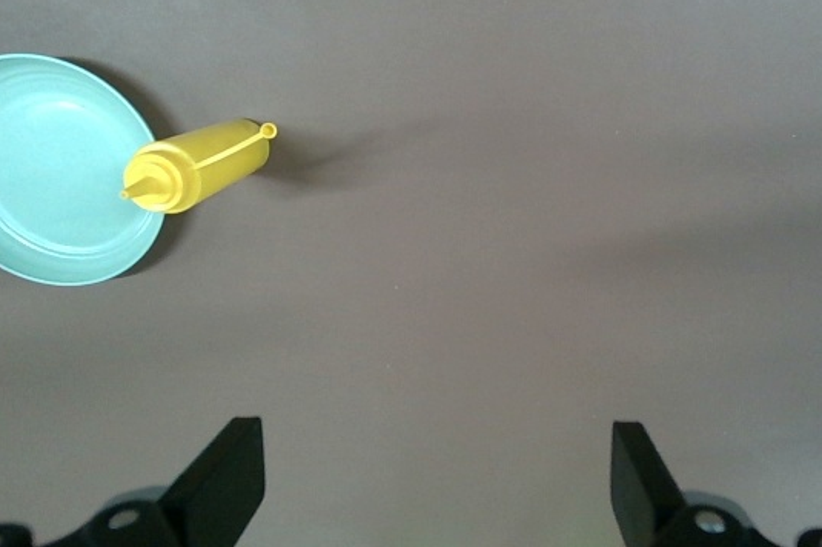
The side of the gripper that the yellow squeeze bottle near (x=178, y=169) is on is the left.
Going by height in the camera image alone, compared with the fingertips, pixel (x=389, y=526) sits lower.
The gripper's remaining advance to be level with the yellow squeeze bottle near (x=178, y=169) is 21.7 centimeters.
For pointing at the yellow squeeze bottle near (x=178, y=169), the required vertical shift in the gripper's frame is up.
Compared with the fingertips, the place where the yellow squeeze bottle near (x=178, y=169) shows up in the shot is higher.
